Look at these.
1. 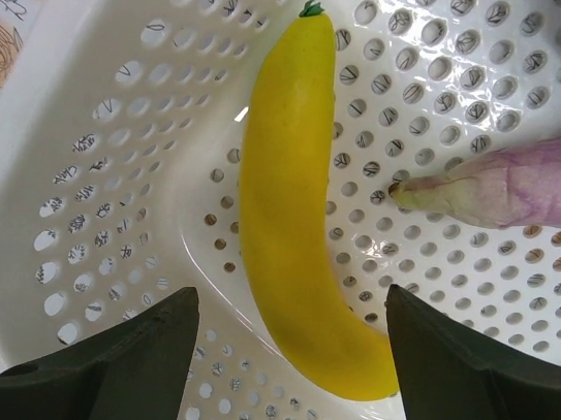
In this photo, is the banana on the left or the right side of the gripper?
right

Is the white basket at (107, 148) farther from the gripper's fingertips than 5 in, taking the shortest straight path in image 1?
no

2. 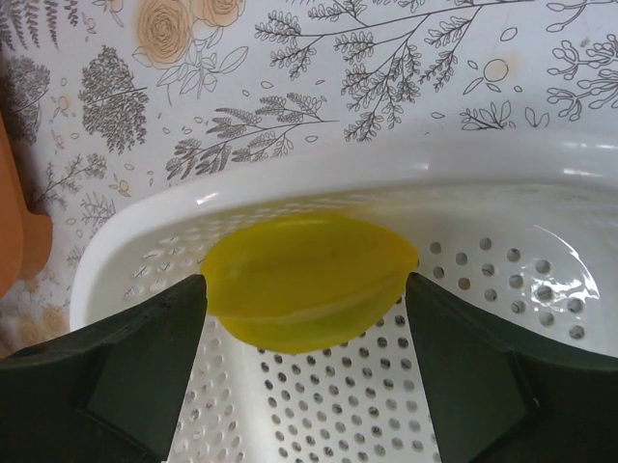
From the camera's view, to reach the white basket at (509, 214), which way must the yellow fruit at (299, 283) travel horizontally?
right

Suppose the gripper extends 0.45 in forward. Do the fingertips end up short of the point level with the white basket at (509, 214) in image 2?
yes

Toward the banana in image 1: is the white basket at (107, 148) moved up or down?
down

